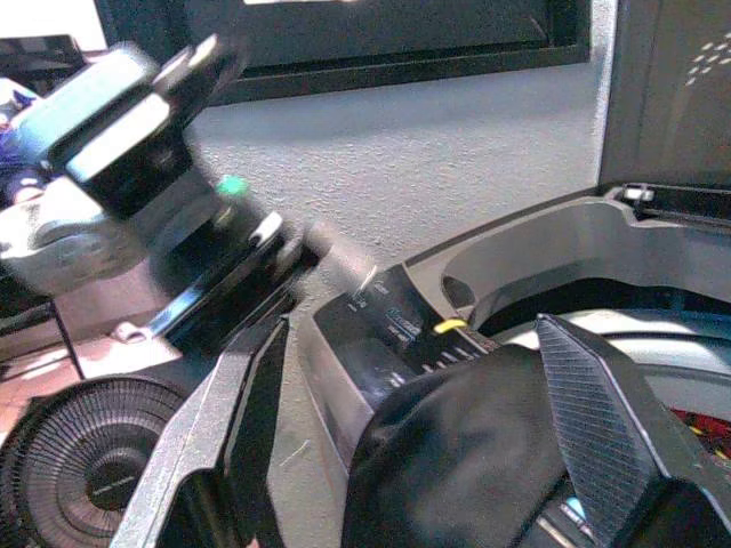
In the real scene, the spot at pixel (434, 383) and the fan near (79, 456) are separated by 650 mm, point to point.
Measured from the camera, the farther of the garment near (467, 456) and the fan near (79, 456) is the fan.
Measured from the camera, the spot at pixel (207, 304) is 196 mm away.
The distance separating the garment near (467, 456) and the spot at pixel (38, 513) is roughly 717 mm.
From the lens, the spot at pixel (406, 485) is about 214 mm away.
